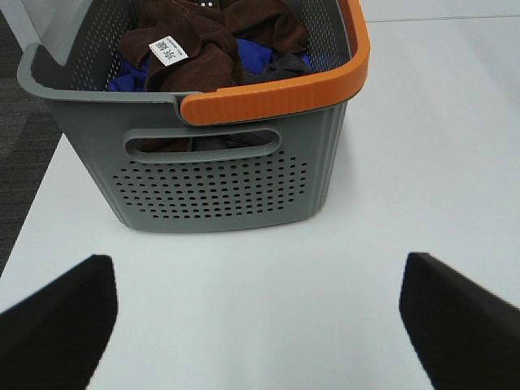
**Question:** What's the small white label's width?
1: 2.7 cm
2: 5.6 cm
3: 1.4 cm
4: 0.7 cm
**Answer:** 1

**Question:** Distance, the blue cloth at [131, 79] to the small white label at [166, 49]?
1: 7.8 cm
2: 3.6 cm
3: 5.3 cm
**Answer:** 1

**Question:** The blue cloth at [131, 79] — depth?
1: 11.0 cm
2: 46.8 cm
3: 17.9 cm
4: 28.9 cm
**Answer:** 2

